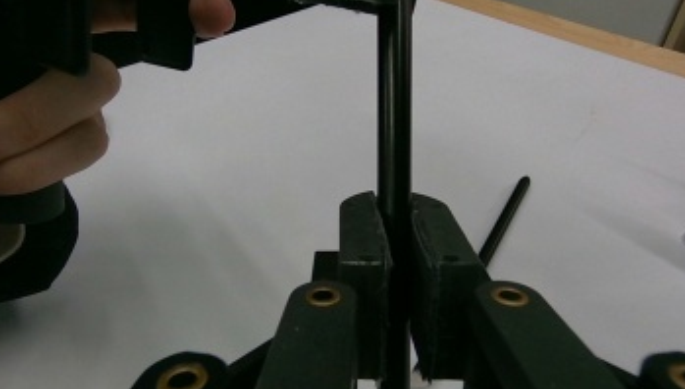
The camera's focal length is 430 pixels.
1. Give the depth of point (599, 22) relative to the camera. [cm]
131.2 centimetres
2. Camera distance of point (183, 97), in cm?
38.2 centimetres
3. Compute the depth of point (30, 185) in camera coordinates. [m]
0.148 metres
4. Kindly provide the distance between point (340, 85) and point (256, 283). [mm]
214 millimetres
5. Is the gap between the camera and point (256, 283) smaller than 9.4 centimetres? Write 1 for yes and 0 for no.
0
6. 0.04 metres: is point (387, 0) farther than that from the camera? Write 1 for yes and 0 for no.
1
